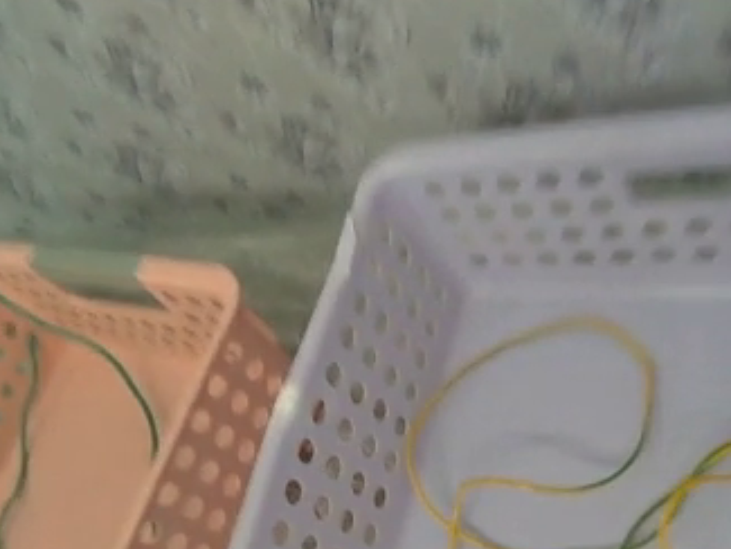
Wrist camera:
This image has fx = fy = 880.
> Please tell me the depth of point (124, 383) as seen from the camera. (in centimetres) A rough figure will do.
46 cm
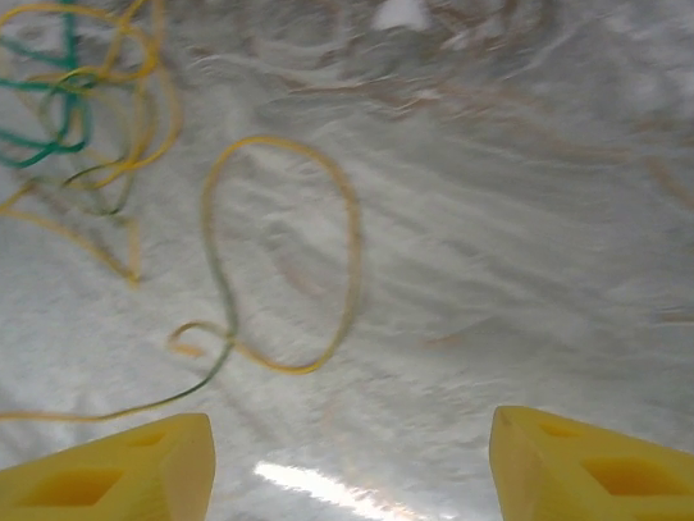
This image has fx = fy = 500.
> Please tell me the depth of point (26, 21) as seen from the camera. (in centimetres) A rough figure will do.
27 cm
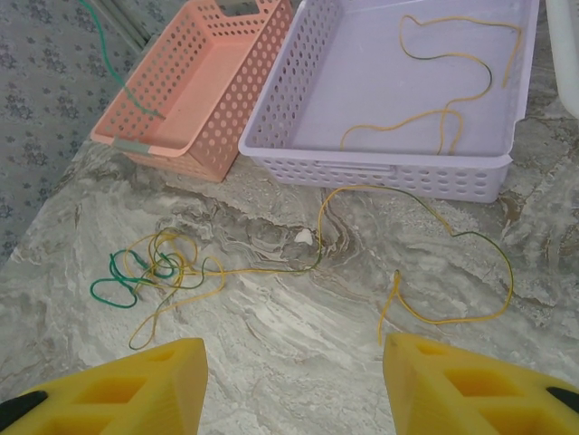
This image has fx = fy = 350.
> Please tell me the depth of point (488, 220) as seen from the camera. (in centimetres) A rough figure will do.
32 cm
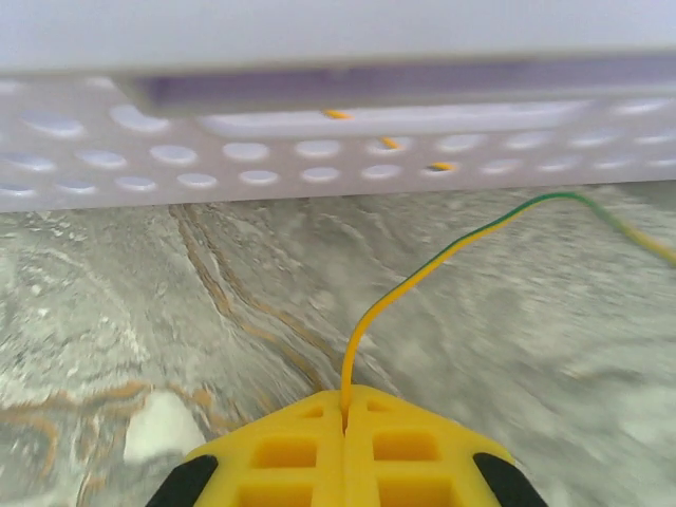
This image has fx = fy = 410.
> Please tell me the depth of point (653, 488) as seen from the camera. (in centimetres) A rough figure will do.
11 cm
